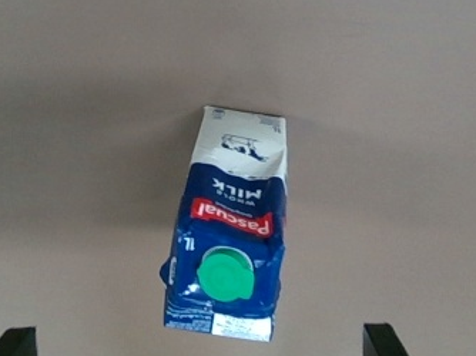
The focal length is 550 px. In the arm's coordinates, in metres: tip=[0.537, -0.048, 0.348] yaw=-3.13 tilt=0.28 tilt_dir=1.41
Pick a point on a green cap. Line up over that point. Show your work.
Green cap: pixel (225, 274)
Spot straight below the gripper: (239, 50)
Error right in the picture ≈ -0.002 m
Error up in the picture ≈ -0.088 m
Picture right, in the arm's axes = (cos(yaw), sin(yaw)) = (cos(-3.13), sin(-3.13)) = (-1.000, -0.012)
Picture up, in the arm's axes = (-sin(yaw), cos(yaw)) = (0.012, -1.000)
Move = error right × picture right + error up × picture up = -0.002 × (-1.000, -0.012) + (-0.088) × (0.012, -1.000) = (0.001, 0.088) m
New position = tip + move = (0.537, -0.048) + (0.001, 0.088) = (0.538, 0.040) m
Length of the move = √(0.001² + 0.088²) = 0.088 m
Lined up before the move (within 0.02 m)? 0.088 ≥ 0.02, so no
